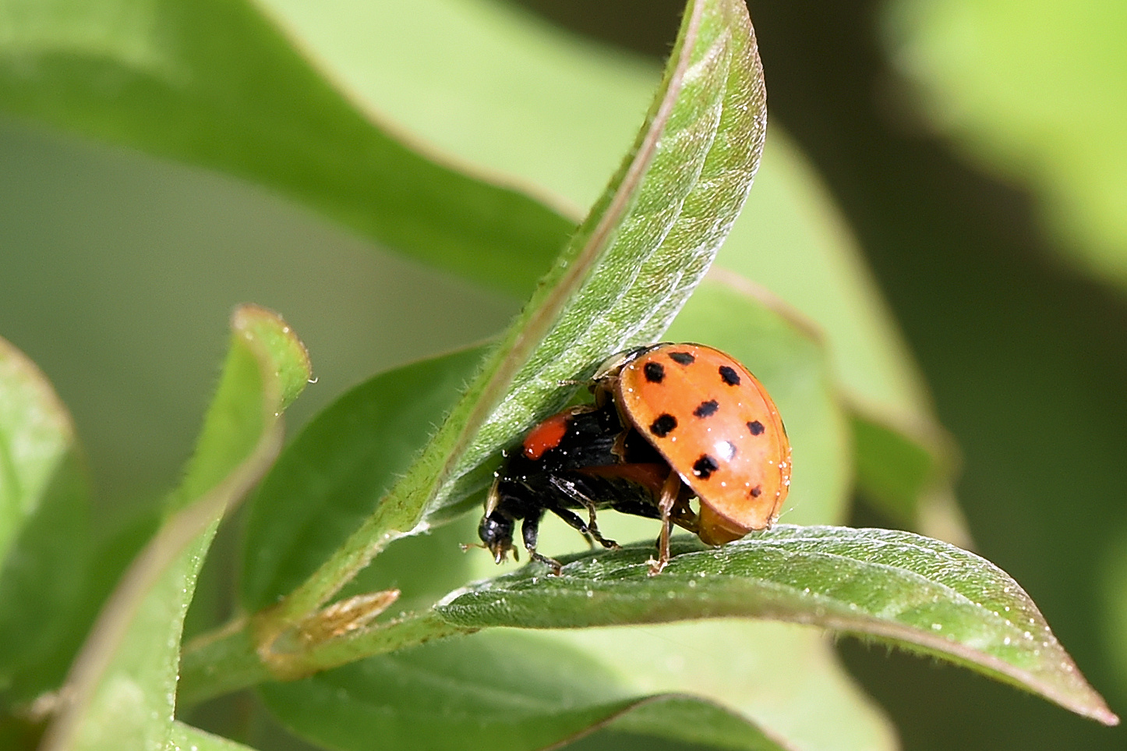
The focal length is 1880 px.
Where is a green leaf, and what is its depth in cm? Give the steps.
Location: (808, 592)
Endpoints: (447, 598), (1051, 632)
Apparent size = √((1051 - 447)² + (632 - 598)²) = 605 px
Real size ≈ 1.5 cm
Distance = focal length × real size / apparent size = 1880 × 1.5 / 605 = 4.7 cm
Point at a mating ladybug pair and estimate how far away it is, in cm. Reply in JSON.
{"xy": [649, 455], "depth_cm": 6.2}
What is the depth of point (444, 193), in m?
0.08
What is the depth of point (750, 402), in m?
0.06
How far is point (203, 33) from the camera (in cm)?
7.5
